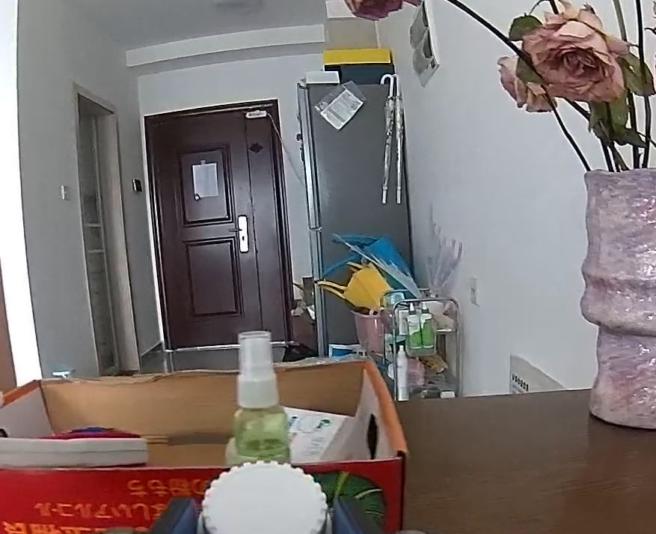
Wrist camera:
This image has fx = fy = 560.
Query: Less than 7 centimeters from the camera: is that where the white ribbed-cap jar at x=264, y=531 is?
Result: No
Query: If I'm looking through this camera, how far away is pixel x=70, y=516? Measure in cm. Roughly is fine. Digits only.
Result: 26
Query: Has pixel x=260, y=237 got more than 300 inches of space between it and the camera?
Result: No
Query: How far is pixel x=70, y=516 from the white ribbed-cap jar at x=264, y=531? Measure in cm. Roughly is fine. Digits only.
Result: 20
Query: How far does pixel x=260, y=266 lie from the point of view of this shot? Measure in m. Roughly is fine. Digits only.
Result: 4.74
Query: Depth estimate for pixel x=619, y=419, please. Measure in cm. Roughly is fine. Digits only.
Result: 47
